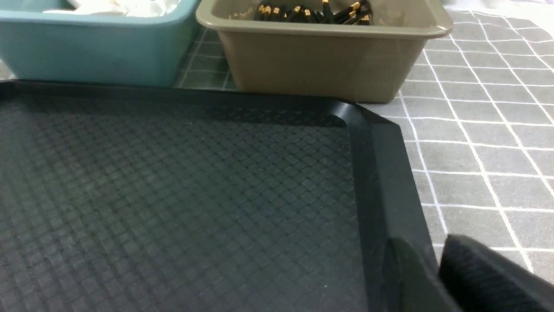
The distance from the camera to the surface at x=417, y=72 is 0.474 m.
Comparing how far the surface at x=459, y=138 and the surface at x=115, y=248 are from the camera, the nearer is the surface at x=115, y=248.
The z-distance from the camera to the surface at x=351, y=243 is 0.276 m.
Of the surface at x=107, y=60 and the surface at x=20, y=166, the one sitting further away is the surface at x=107, y=60.
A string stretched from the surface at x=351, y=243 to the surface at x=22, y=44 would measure 0.348 m.
